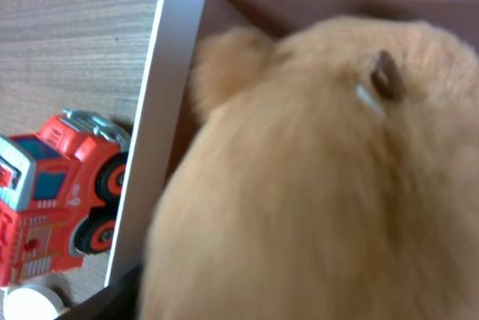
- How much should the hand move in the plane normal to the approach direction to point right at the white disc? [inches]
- Left 7.5 inches / down 4.9 inches.
